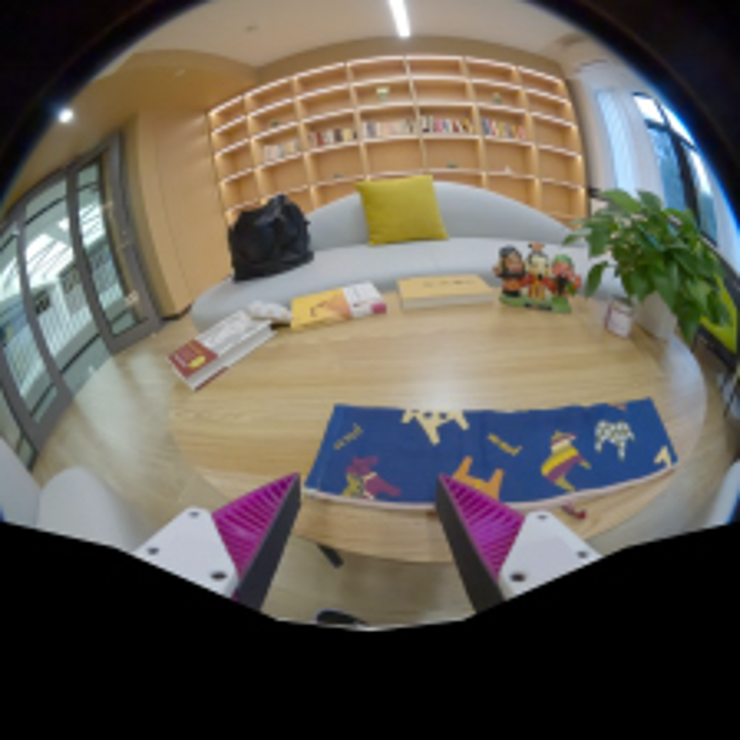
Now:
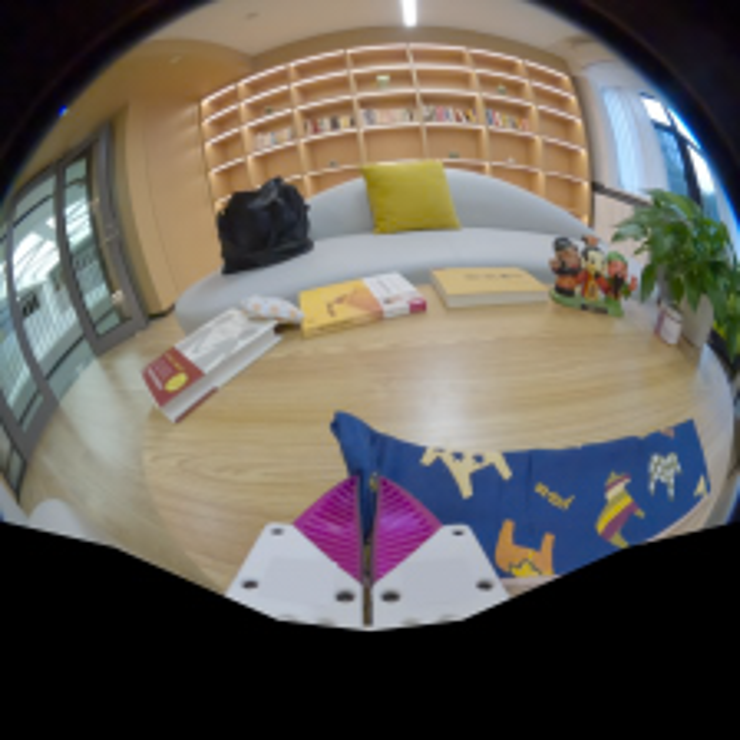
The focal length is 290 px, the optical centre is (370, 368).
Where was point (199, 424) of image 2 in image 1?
[213, 390]
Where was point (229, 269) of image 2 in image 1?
[239, 277]
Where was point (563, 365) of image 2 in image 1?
[485, 350]
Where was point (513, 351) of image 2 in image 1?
[445, 340]
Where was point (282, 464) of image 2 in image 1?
[266, 410]
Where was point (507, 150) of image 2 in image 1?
[503, 158]
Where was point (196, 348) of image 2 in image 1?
[212, 339]
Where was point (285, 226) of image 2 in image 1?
[287, 240]
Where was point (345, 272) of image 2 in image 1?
[336, 281]
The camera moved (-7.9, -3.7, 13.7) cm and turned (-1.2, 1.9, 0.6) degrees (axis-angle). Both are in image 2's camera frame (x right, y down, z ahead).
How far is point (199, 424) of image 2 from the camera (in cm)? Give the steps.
Match in image 1: (213, 390)
Lens distortion: too large to triangulate
Depth by eye ≈ 30.8 cm
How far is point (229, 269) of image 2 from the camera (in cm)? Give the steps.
Match in image 1: (239, 277)
Lens distortion: too large to triangulate
Depth by eye ≈ 99.2 cm
